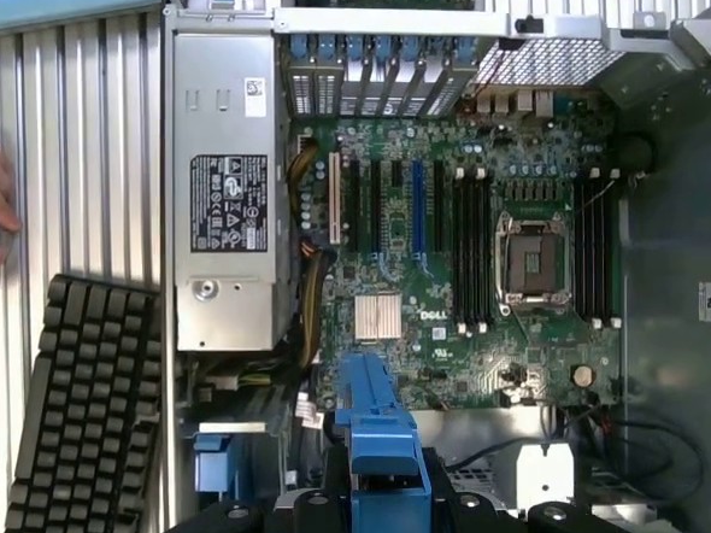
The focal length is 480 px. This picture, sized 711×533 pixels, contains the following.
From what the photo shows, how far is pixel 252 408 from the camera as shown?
0.351 metres

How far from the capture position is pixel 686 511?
0.398 metres

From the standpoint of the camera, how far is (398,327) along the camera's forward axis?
457mm

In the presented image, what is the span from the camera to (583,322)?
0.481 meters

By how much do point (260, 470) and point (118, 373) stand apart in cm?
16.4

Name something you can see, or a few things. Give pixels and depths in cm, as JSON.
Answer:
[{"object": "blue rail", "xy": [221, 464], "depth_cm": 31.7}, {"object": "black keyboard", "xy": [84, 425], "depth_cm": 43.6}]

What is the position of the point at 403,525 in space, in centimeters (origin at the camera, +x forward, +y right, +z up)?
(11.4, 1.2, -6.3)

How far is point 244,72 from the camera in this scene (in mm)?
315

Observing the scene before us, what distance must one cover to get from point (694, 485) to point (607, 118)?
0.344 m

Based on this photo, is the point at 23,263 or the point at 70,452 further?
the point at 23,263

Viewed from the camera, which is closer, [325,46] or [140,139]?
[325,46]

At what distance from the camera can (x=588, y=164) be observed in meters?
0.485

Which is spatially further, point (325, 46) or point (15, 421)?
point (15, 421)

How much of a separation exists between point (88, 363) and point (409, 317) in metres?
0.308

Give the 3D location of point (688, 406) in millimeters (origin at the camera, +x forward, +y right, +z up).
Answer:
(396, 278, -118)

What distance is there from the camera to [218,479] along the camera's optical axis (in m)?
0.317

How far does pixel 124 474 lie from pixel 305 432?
180mm

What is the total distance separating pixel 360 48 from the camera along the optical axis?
1.114ft
